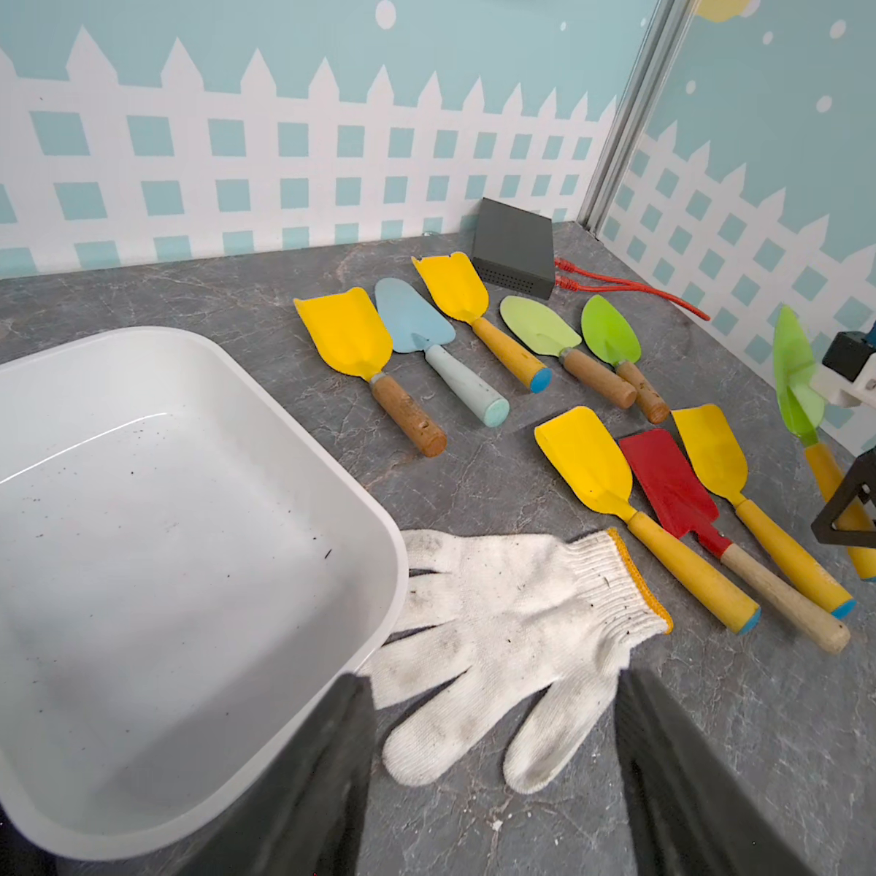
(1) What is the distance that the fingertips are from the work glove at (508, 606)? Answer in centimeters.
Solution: 22.7 centimeters
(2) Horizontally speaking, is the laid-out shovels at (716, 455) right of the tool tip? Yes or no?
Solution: yes
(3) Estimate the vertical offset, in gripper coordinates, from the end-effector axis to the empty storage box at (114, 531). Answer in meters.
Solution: 0.092 meters down
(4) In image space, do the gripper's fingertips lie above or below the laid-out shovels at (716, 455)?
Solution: below
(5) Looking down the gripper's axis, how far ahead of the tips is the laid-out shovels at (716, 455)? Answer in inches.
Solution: 13.3 inches
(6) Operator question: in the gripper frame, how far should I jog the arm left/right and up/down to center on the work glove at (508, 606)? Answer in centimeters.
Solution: 1.4 centimeters right; 15.1 centimeters down
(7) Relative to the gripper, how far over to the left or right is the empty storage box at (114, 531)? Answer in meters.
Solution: 0.216 meters left
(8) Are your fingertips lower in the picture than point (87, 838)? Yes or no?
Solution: no
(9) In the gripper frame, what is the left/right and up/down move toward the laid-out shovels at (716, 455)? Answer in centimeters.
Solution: 21.6 centimeters right; 14.5 centimeters down
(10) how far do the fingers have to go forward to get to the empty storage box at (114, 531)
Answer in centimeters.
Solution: 16.5 centimeters
